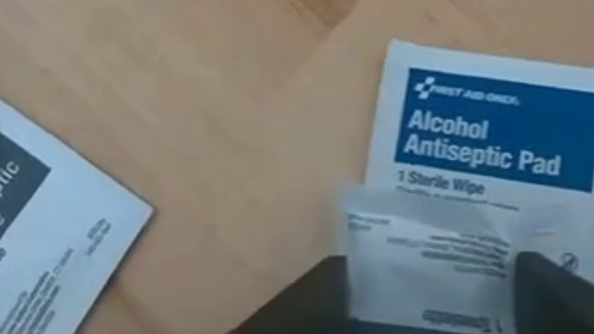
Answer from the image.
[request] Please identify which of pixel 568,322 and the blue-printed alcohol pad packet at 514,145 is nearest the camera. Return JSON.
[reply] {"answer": "pixel 568,322"}
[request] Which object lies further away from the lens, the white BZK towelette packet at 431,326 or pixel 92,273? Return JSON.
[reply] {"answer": "pixel 92,273"}
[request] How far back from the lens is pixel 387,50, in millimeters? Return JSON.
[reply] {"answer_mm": 119}
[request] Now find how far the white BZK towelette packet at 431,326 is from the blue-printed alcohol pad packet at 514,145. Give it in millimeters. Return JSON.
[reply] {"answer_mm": 39}
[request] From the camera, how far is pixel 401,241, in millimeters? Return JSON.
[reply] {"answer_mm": 112}
